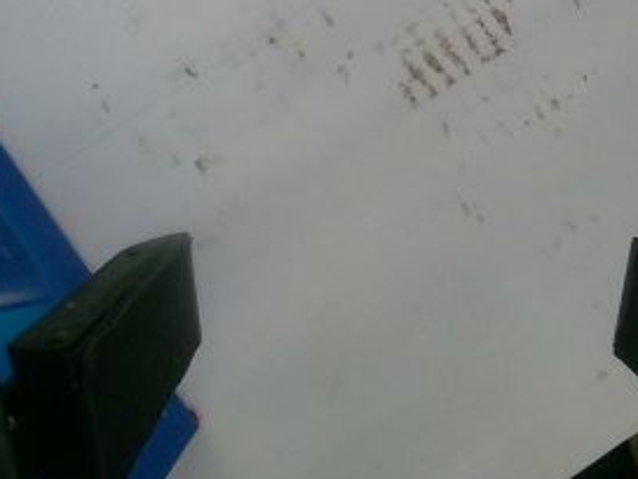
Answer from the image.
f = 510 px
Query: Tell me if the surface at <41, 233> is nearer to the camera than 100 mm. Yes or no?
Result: No
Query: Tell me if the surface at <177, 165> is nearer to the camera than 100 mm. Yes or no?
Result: No
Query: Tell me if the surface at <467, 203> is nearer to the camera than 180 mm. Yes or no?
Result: No
